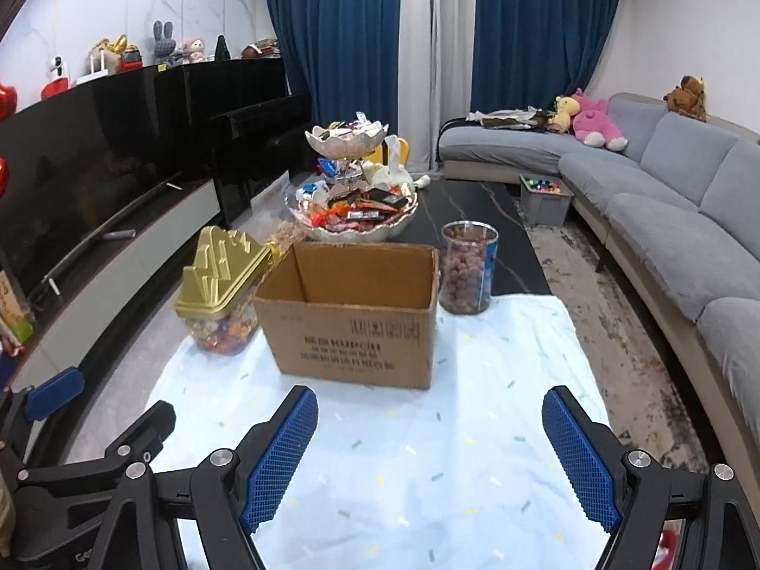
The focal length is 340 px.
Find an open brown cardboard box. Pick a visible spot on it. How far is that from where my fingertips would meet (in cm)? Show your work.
Where the fingertips would meet: pixel (433, 387), depth ≈ 12.9 cm
Open brown cardboard box: pixel (352, 317), depth ≈ 38.7 cm
Ahead = object depth - fingertip depth = 38.7 - 12.9 = 25.8 cm
Right of the fingertips ≈ -9.2 cm
Down from the fingertips ≈ -0.9 cm
Straight-line distance = sqrt(ahead^2 + right^2 + down^2) = sqrt(25.8^2 + (-9.2)^2 + (-0.9)^2) = 27.4 cm
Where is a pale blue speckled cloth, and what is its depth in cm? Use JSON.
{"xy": [415, 492], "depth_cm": 34.5}
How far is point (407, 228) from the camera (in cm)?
87.7
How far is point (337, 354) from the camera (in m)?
0.432
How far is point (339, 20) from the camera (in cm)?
191.3
